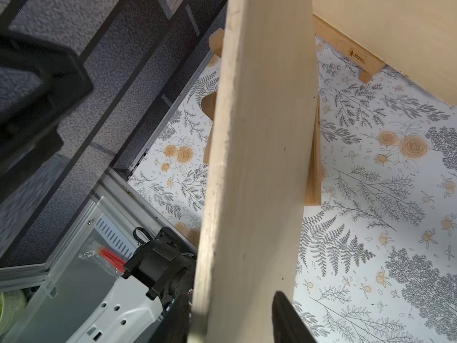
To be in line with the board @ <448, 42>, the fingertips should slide 31 cm to the right.
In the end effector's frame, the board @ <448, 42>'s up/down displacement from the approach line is 13 cm up.
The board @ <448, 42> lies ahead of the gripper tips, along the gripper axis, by 29 cm.
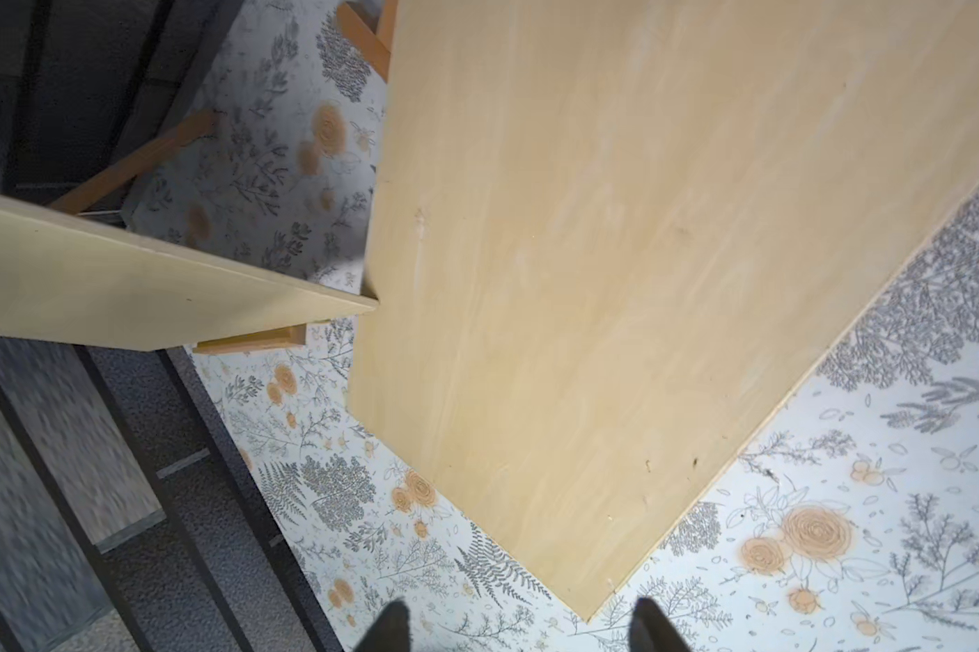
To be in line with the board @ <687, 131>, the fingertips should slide 7 cm to the right.
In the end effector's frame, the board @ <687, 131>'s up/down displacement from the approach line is 8 cm up.
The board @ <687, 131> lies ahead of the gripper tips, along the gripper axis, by 17 cm.
